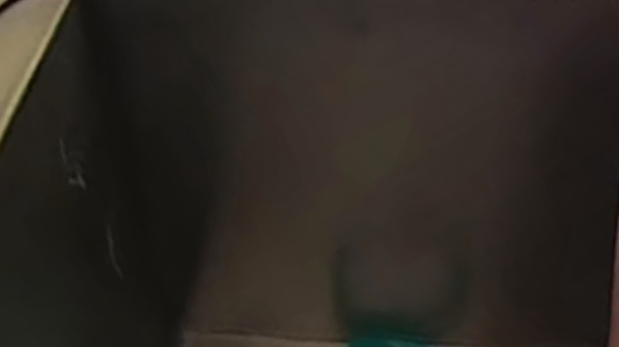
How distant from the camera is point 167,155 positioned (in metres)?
0.694

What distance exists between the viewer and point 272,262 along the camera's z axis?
799 mm

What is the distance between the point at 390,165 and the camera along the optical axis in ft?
2.476

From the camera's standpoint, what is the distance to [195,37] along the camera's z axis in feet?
1.894

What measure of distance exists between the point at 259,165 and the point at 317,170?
5.3 centimetres

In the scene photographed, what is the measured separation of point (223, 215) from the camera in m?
0.766

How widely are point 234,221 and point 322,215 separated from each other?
0.266 feet

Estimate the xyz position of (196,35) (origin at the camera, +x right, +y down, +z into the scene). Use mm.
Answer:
(-78, -95, 577)

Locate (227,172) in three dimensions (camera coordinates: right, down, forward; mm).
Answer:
(-71, -1, 731)

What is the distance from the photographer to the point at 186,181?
2.387 feet

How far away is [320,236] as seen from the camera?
79.5 cm

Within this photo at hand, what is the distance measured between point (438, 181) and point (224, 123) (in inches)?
8.47

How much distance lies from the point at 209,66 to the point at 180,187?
154 millimetres

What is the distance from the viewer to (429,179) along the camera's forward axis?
0.773 metres

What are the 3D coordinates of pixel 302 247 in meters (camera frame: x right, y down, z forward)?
(-0.006, 0.068, 0.796)

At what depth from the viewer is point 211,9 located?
54.6cm
